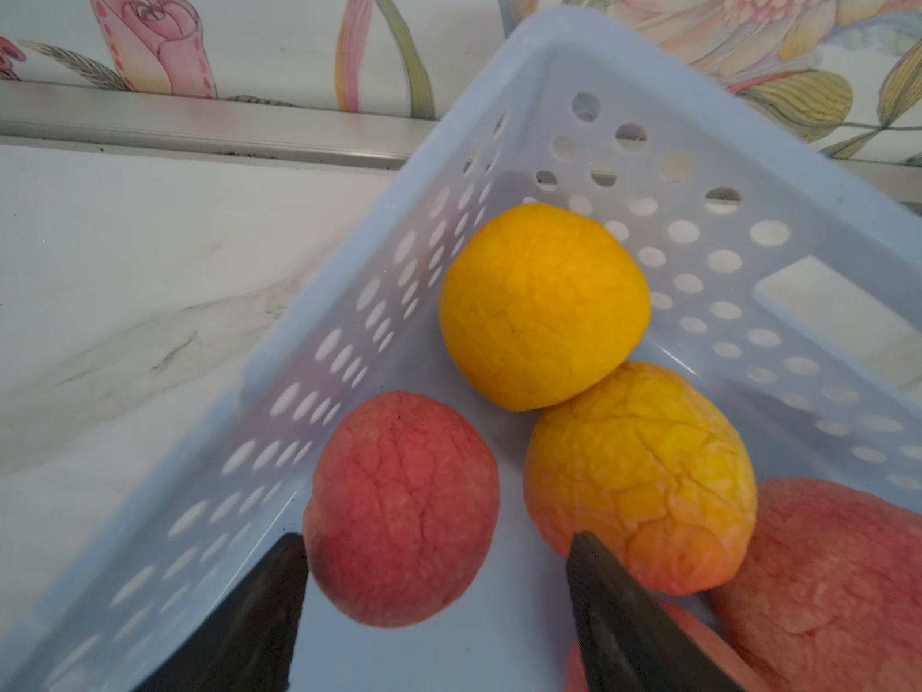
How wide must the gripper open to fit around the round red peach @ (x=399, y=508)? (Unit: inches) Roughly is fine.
That'd be about 2 in.
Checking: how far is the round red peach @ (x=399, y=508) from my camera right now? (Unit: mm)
Its depth is about 91 mm.
